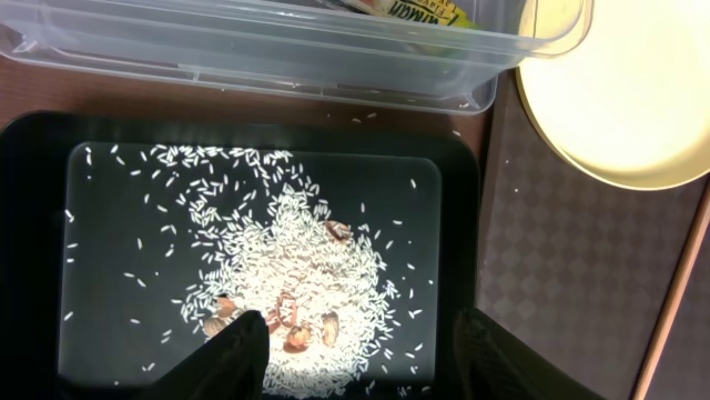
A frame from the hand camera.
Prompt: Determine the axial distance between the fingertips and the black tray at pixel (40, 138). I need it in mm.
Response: About 129 mm, forward only.

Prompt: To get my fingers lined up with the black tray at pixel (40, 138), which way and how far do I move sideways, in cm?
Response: It comes to 18.3 cm to the left.

